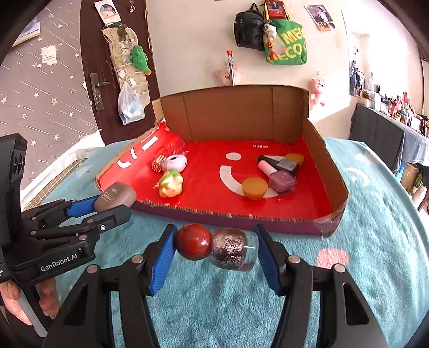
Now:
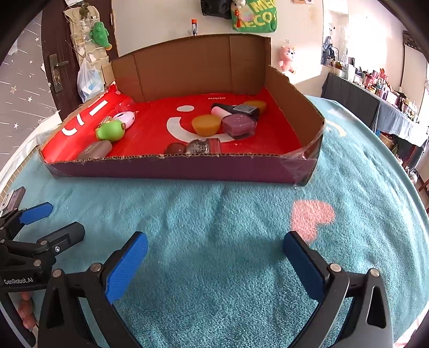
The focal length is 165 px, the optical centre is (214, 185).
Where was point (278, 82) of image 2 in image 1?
[315, 141]
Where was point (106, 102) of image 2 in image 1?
[156, 138]
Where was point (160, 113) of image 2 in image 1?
[211, 158]
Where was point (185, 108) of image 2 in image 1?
[233, 156]
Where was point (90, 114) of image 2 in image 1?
[143, 149]
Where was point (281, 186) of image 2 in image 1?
[311, 238]
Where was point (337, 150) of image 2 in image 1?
[359, 201]
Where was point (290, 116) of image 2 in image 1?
[324, 177]
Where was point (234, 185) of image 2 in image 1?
[277, 236]
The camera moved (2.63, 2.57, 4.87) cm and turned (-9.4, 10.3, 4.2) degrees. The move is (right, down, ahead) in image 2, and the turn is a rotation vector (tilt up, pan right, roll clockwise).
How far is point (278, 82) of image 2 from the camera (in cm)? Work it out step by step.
Match in image 1: (315, 141)
Lens distortion: too large to triangulate
Depth ≈ 18.8 cm
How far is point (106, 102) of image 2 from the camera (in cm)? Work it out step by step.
Match in image 1: (156, 138)
Lens distortion: too large to triangulate
Depth ≈ 27.7 cm
